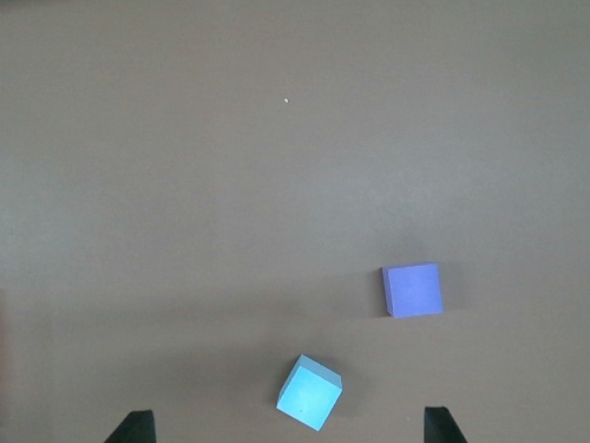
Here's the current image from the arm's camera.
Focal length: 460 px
What distance separates the stray light blue cube at (310, 392) from the camera in centimetres? No need to be exact.
55 cm.
